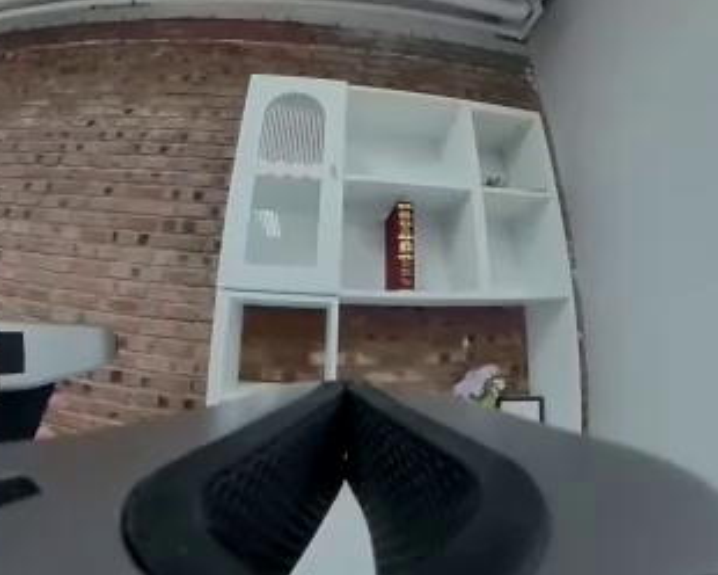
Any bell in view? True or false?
false

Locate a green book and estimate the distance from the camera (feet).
no green book visible

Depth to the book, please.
3.2 feet

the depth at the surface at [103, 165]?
3.6 feet

